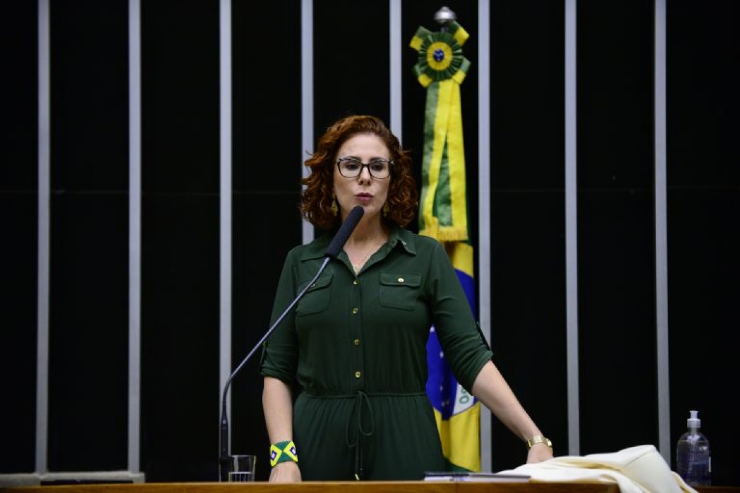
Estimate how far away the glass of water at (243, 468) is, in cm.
428.9
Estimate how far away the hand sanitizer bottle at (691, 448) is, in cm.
712.1
